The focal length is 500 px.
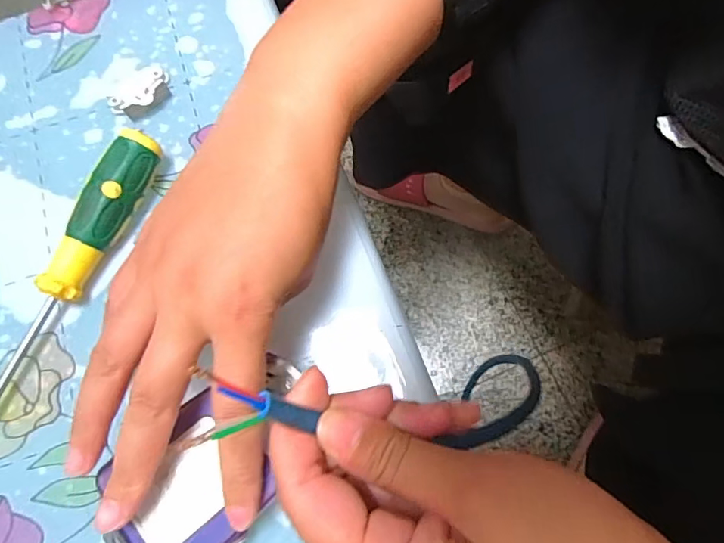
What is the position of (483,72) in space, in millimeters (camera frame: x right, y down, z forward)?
(84, -138, 340)

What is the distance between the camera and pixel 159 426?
196 millimetres

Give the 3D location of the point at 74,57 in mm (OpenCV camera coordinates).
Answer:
(-187, -139, 334)

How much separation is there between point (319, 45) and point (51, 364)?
0.21 meters

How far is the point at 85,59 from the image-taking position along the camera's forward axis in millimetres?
333

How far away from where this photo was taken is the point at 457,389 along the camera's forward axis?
2.193 ft

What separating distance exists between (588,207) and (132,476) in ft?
1.11

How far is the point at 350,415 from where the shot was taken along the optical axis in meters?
0.17

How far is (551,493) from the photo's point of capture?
0.15m

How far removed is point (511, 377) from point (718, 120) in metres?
0.44

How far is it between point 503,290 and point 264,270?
0.57 meters

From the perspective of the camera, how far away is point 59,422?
0.26 meters

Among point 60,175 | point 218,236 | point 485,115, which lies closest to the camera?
point 218,236

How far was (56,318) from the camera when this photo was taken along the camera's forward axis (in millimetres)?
279

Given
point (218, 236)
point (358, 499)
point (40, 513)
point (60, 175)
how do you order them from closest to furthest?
point (358, 499) → point (218, 236) → point (40, 513) → point (60, 175)

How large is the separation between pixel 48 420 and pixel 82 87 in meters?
0.20

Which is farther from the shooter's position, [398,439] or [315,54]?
[315,54]

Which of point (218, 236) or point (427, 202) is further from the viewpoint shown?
point (427, 202)

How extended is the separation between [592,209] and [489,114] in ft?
0.35

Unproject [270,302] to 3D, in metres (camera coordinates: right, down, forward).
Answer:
(-0.036, 0.012, 0.200)

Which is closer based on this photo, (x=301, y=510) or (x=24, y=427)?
(x=301, y=510)

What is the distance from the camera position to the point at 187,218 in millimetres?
204

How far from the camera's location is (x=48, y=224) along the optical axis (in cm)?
29.7
